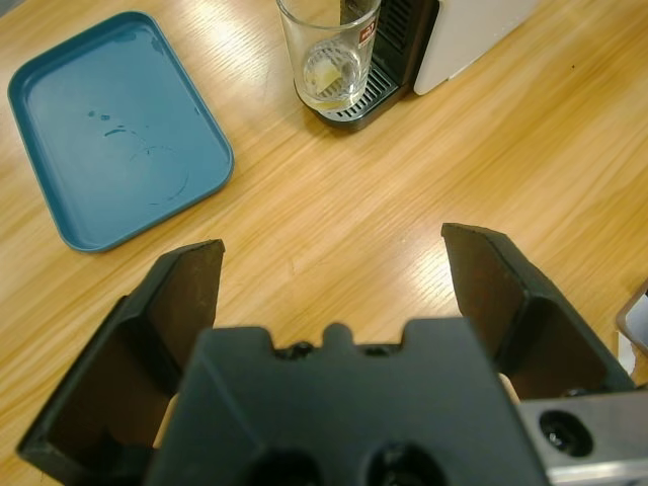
Is point column 90, row 22 set back farther from the camera than point column 419, row 292? True or false?
true

So how far away from us is point column 316, row 266 in this picture? Report lengths in centimetres.
27.2 centimeters

is point column 265, row 392 more distant from the lens than point column 34, row 376
True or false?
false

How much distance separates the camera from point column 401, row 136? Report lengths in centimetres.
29.8 centimeters

